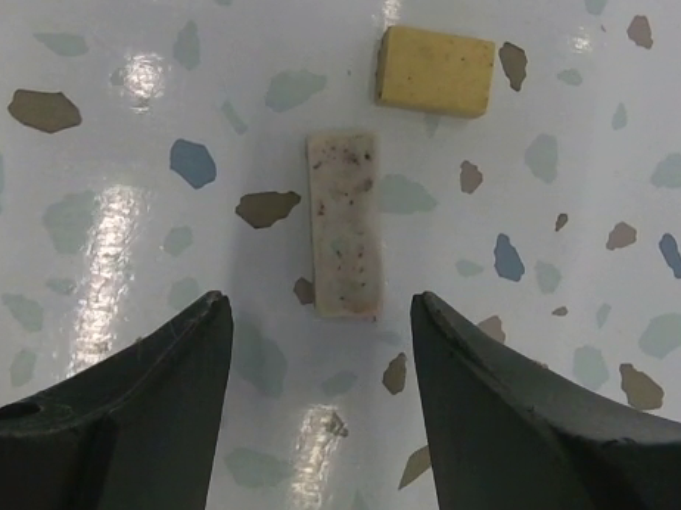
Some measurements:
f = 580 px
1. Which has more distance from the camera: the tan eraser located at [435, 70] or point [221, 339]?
The tan eraser located at [435, 70], it's more distant.
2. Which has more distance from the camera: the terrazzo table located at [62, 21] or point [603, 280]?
Point [603, 280], it's more distant.
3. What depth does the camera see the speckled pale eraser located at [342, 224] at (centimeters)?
That's 16.9 centimeters.
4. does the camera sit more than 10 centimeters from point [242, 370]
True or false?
true
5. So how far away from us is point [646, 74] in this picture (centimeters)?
Depth: 18.9 centimeters.
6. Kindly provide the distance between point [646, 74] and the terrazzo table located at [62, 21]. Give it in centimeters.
That's roughly 18.4 centimeters.
